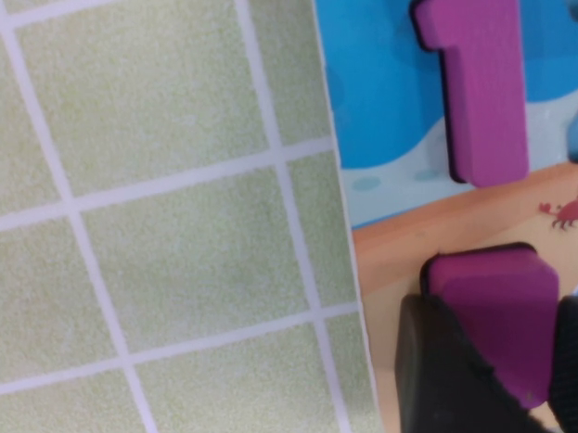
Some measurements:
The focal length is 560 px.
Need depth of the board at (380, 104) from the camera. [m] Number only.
0.109
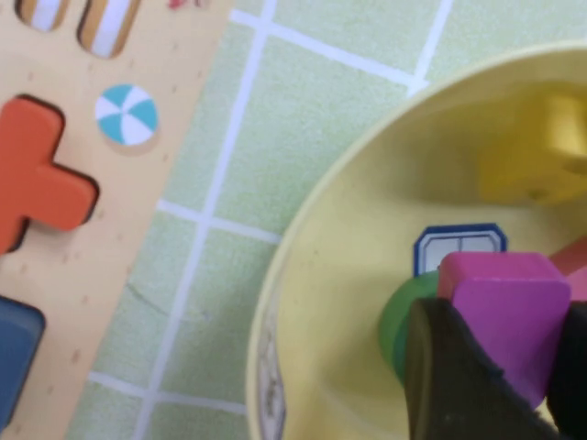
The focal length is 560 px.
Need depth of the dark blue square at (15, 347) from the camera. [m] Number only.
0.131
